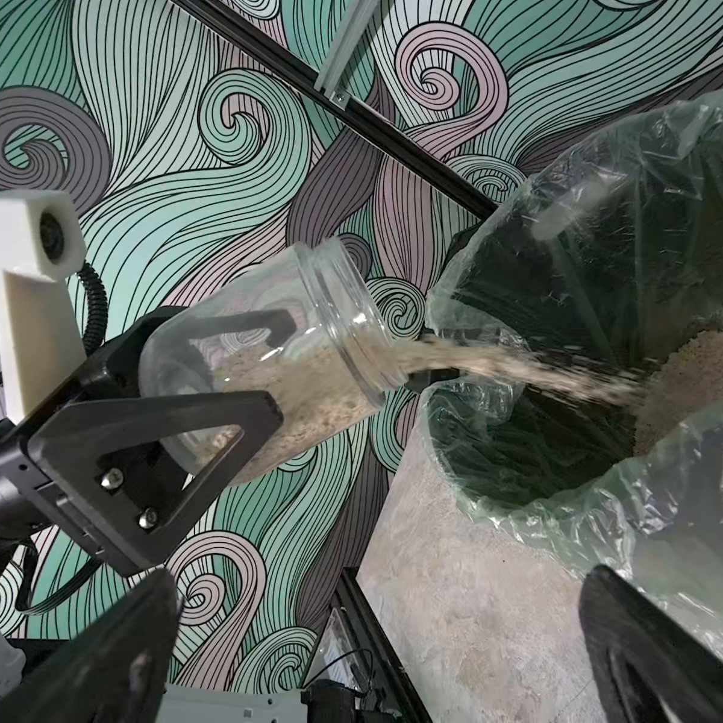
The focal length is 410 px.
Along the approach direction, how far must the gripper still advance to reach the jar at (x=331, y=314)? Roughly is fine. Answer: About 87 mm
How far does the jar at (x=331, y=314) sit to either side of the jaws? Roughly is fine. Answer: 16 mm left
